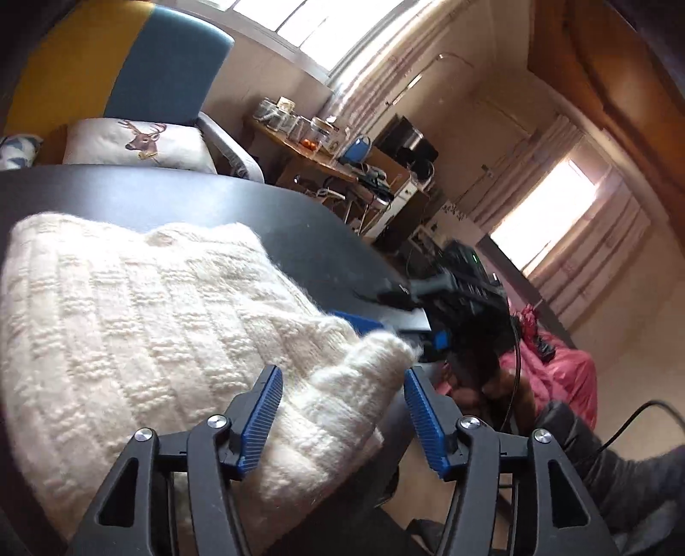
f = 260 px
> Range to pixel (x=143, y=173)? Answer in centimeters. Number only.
28.9
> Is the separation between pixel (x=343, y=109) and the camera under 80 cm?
no
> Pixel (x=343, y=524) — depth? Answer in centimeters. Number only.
15.8
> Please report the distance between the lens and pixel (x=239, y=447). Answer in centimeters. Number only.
6.9
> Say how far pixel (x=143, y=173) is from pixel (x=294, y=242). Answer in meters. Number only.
0.292
